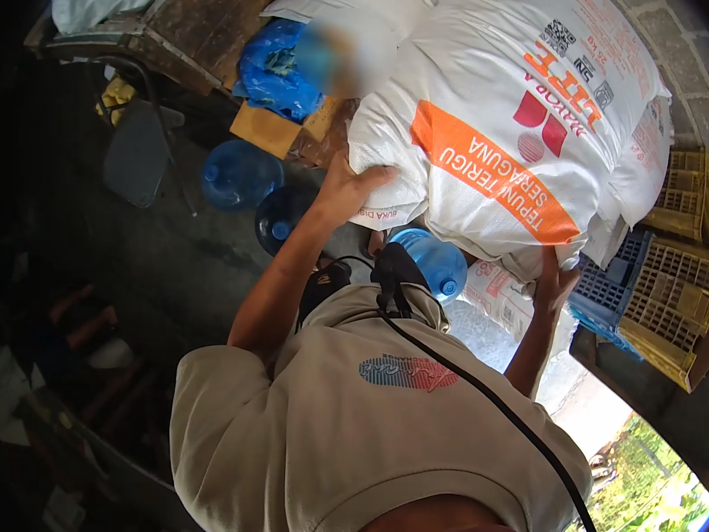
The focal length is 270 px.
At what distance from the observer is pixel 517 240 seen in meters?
0.322

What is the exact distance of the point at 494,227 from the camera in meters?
0.324

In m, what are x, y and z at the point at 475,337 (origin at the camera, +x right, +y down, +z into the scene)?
(0.695, 0.411, 1.427)

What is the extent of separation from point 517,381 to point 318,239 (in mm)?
360

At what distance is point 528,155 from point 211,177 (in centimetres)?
79.0

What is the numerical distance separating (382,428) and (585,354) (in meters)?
1.931

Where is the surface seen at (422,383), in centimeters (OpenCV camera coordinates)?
(5.5, 9.7, 20.5)

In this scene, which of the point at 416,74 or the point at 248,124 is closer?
the point at 416,74

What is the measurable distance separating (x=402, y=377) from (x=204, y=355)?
21.0 cm

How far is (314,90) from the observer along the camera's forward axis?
65.4 cm

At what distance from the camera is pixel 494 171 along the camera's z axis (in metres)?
0.266

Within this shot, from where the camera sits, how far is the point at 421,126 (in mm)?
253

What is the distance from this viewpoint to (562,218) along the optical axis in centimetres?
28.2

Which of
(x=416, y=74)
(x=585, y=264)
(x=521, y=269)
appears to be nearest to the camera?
(x=416, y=74)

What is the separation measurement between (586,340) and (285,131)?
2092mm

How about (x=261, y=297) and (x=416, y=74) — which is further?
(x=261, y=297)

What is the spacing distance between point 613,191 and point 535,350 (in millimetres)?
534

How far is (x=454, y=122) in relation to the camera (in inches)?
9.42

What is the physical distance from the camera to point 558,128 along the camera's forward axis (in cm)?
23.6

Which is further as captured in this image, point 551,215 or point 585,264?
point 585,264

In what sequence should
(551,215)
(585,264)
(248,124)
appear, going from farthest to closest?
(585,264) → (248,124) → (551,215)

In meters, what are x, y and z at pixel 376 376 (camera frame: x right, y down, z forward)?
(0.018, 0.091, 0.212)

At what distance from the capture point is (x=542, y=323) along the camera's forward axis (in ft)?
1.052
